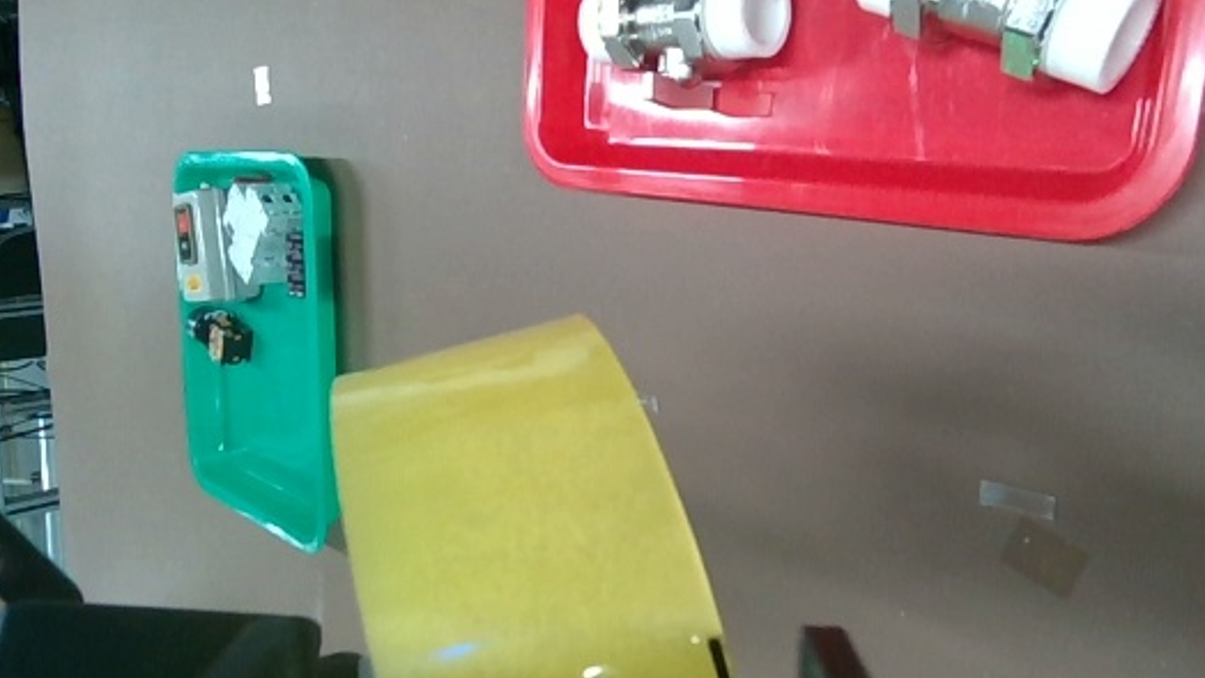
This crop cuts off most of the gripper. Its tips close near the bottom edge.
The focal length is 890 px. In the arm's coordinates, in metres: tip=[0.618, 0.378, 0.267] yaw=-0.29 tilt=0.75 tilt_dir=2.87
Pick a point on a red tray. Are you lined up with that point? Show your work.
Red tray: at (884, 127)
Where the gripper would land if it went straight down: (558, 649)
Gap right in the image ≈ -0.069 m (measured in the arm's xy plane; from this camera angle, the point appears right of the landing spot)
Gap up in the image ≈ 0.114 m
Image right, in the arm's axes = (cos(yaw), sin(yaw)) = (cos(-0.29), sin(-0.29)) = (0.958, -0.286)
Image up, in the arm's axes = (-sin(yaw), cos(yaw)) = (0.286, 0.958)
Move = gap right × image right + gap up × image up = -0.069 × (0.958, -0.286) + 0.114 × (0.286, 0.958) = (-0.033, 0.129) m
Target = tip + move = (0.618, 0.378) + (-0.033, 0.129) = (0.585, 0.507) m
Length of the move = √((-0.033)² + 0.129²) = 0.133 m
Lined up (within 0.02 m)? 0.133 ≥ 0.02, so no
